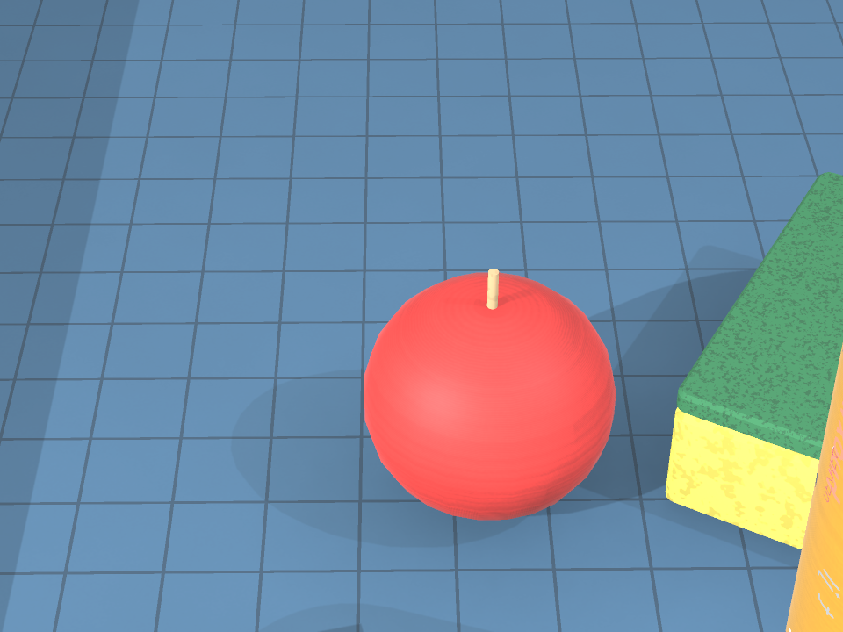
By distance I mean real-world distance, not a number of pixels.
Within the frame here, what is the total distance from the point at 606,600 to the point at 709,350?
0.218 ft

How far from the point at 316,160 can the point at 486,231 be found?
65 mm

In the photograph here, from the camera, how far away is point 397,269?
1.727ft

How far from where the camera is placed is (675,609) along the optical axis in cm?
42.5

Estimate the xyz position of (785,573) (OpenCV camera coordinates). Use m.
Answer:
(0.088, 0.062, 0.434)

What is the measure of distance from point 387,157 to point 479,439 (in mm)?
179

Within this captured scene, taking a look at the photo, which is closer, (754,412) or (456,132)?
(754,412)

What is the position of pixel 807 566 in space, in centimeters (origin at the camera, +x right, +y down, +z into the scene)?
(7.0, 4.6, 32.8)

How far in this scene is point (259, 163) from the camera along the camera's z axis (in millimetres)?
568

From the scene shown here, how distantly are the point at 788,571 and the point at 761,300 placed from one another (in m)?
0.07

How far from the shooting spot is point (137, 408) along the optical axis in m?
0.48

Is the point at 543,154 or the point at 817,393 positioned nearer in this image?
the point at 817,393

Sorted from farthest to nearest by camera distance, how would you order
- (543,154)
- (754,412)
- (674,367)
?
1. (543,154)
2. (674,367)
3. (754,412)

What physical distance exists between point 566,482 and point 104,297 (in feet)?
0.53

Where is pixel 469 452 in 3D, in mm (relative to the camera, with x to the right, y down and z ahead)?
(11, 31, 413)

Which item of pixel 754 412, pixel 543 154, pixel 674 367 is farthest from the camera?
pixel 543 154

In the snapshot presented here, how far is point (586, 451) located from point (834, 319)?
76 millimetres

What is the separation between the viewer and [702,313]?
51.1cm

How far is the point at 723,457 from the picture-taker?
433 millimetres

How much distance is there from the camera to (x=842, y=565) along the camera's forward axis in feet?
1.02

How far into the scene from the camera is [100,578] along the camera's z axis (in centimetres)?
43.2

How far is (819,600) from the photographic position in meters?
0.32

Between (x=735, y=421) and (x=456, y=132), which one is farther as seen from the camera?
(x=456, y=132)
